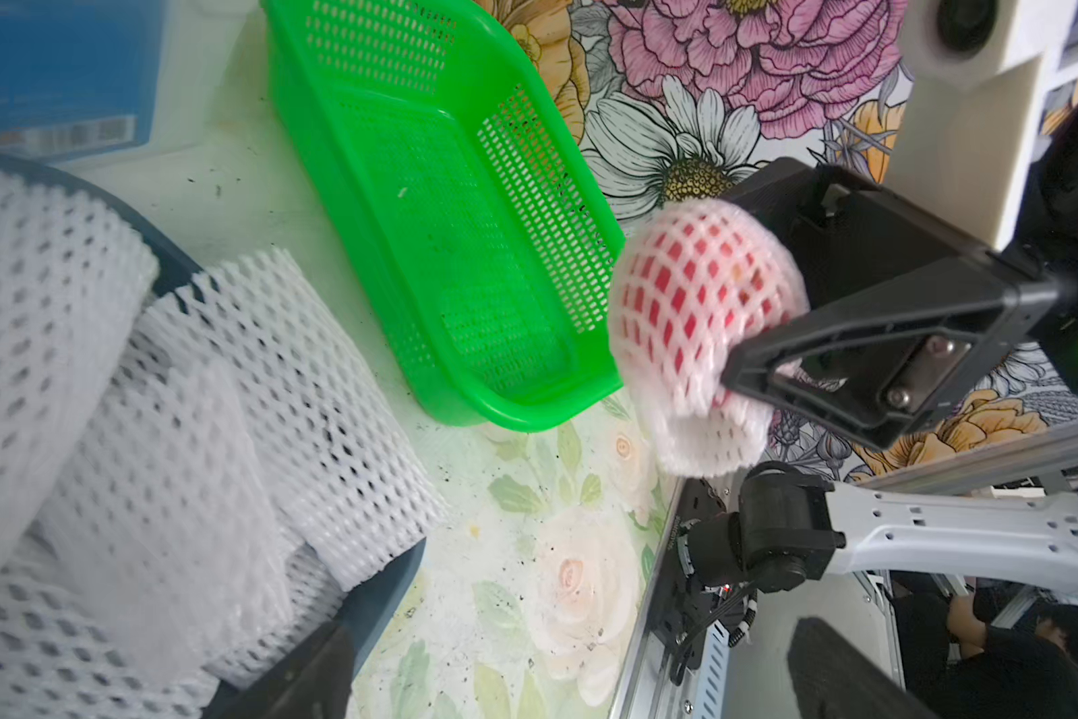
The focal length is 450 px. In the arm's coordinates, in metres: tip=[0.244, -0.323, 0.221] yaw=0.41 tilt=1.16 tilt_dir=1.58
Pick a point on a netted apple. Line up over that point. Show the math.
Netted apple: pixel (704, 309)
Going straight down, the gripper lands at: (296, 670)
Gap right in the image ~ 0.032 m
Gap up in the image ~ 0.089 m
Image right, in the arm's axes = (cos(yaw), sin(yaw)) = (cos(0.41), sin(0.41)) = (0.917, 0.399)
Image up, in the arm's axes = (-sin(yaw), cos(yaw)) = (-0.399, 0.917)
Move = gap right * image right + gap up * image up = 0.032 * (0.917, 0.399) + 0.089 * (-0.399, 0.917) = (-0.006, 0.094) m
Target = tip + move = (0.244, -0.323) + (-0.006, 0.094) = (0.238, -0.229) m
Length of the move = sqrt((-0.006)**2 + 0.094**2) = 0.094 m
Lined up before the move (within 0.02 m)? 0.094 >= 0.02, so no
